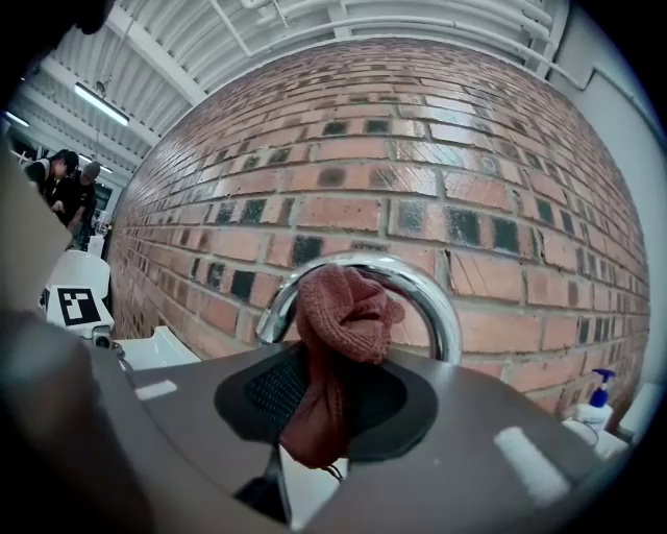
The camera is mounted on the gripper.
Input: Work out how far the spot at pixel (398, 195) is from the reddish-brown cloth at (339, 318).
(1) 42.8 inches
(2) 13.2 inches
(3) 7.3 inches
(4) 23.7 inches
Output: 3
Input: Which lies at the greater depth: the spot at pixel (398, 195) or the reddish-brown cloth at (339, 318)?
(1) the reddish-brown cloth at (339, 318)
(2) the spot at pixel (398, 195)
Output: 2
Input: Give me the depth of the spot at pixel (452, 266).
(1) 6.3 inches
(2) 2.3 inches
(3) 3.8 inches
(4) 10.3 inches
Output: 1
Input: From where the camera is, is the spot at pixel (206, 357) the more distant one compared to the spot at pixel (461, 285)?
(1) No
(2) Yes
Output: 2
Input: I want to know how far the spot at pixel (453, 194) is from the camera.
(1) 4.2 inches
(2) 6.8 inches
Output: 2
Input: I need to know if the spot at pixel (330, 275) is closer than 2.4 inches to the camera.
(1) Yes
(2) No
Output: 2
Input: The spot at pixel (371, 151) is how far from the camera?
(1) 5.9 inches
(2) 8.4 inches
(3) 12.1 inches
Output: 2
